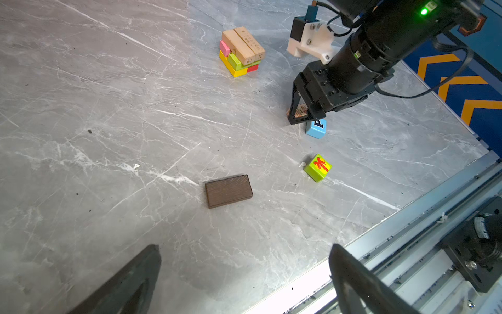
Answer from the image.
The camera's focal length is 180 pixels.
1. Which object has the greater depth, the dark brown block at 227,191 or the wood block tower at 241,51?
The wood block tower, it's more distant.
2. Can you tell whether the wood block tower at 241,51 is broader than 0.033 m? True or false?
True.
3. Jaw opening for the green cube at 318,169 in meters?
Probably around 0.029 m.
